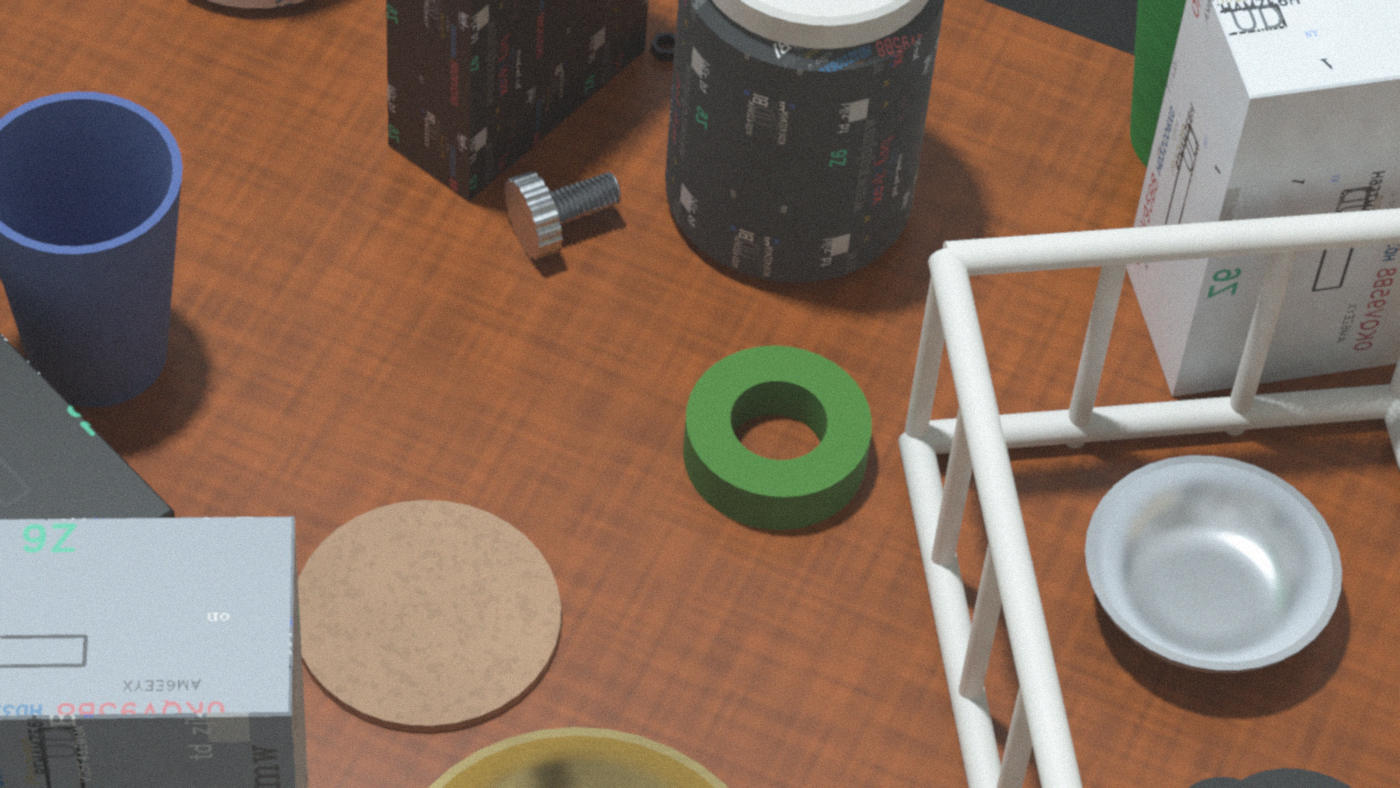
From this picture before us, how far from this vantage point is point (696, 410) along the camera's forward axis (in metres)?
1.26

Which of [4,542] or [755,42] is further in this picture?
[755,42]

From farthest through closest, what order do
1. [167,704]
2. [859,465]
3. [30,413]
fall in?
[859,465] > [30,413] > [167,704]

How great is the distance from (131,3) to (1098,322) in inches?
14.98

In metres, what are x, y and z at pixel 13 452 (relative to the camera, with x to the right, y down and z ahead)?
(-0.209, 0.018, 1.169)

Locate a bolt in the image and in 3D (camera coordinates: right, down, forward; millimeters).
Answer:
(553, 208), at (-49, -63, 1299)

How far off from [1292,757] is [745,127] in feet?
0.88

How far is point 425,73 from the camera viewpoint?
1.30 meters

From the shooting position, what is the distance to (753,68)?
122.9cm

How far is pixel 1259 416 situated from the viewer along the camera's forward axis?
1282mm

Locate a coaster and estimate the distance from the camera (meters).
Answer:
[427,616], 1.225 meters

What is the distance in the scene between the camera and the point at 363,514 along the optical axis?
4.091 feet

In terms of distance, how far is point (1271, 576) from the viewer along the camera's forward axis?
1.25 meters

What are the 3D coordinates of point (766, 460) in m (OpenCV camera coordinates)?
(0.022, 0.022, 1.250)

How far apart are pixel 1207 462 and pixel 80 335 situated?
36.7cm

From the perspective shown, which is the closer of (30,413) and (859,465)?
(30,413)

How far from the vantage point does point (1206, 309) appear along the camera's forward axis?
1260 mm

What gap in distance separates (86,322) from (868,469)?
0.854ft

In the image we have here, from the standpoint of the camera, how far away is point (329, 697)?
1.21 metres
